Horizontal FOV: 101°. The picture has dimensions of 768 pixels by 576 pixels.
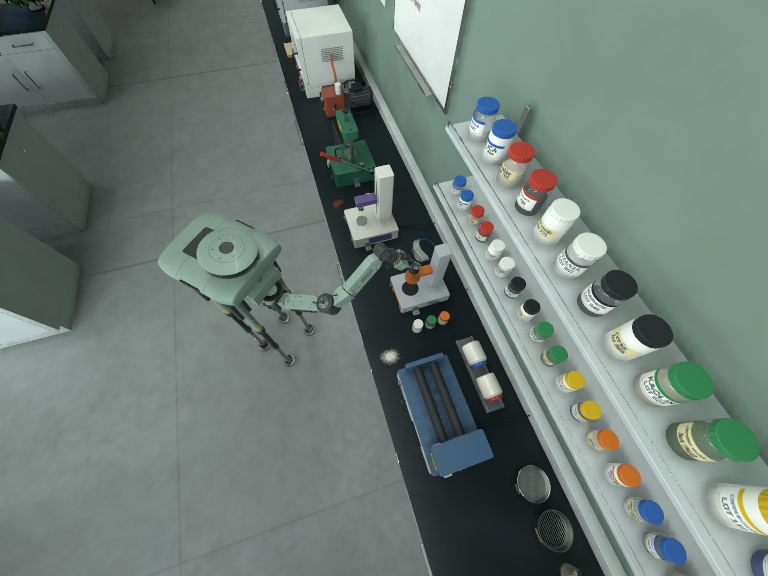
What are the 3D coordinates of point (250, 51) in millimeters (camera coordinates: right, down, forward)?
(-1952, -3459, 4650)

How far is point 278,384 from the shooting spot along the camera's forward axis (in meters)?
2.505

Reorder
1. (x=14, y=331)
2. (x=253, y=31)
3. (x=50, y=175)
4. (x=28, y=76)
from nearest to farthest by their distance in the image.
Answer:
(x=14, y=331) < (x=50, y=175) < (x=28, y=76) < (x=253, y=31)

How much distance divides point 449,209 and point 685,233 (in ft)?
2.657

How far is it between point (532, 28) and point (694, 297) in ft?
3.084

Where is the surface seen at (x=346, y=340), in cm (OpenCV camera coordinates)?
(-31.6, 44.2, 267.8)

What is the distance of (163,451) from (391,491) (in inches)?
64.97

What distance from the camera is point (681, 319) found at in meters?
0.820

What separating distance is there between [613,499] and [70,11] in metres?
6.852

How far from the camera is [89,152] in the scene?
3.642 m

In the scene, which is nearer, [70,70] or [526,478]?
[526,478]

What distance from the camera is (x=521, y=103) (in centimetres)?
116.3

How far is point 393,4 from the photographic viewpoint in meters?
1.964

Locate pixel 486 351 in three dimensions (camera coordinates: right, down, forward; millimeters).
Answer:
(575, 356, 1785)

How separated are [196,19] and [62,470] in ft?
20.503

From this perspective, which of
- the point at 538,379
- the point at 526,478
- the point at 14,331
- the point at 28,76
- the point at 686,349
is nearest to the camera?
the point at 686,349

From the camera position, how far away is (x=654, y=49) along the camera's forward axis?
71.9cm

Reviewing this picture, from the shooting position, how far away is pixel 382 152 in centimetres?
250.4

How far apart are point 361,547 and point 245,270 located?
6.346 ft

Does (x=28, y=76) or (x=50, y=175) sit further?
(x=28, y=76)

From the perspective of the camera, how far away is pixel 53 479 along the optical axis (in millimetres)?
2189

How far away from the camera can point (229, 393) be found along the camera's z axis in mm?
2467

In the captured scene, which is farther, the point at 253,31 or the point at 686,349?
the point at 253,31
